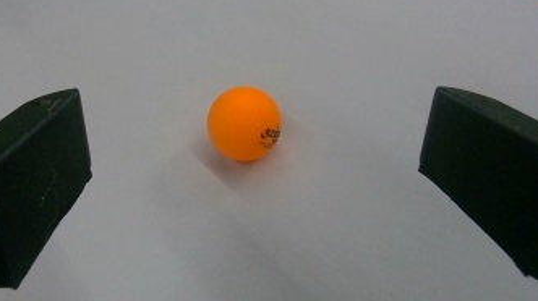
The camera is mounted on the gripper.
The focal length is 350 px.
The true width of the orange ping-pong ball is 0.038 m.
